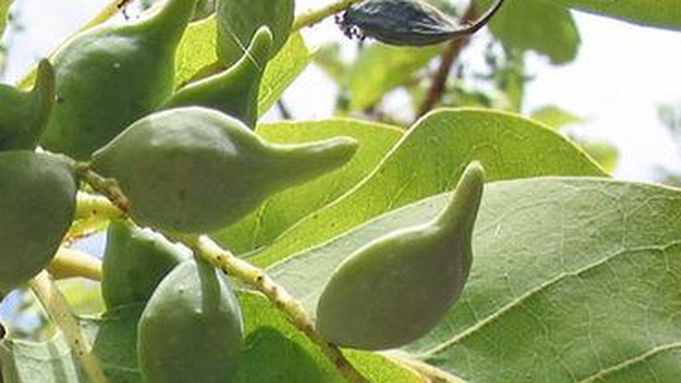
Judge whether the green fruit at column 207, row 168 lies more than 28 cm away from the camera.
yes
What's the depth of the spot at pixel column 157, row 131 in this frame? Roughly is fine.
41 cm
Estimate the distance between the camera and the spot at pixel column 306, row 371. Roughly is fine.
45 cm
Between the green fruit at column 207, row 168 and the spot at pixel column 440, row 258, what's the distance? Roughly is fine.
4 cm
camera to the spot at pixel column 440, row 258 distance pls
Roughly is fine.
41 cm
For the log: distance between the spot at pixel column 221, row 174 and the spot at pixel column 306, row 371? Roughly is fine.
5 cm
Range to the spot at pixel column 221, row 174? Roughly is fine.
40 cm
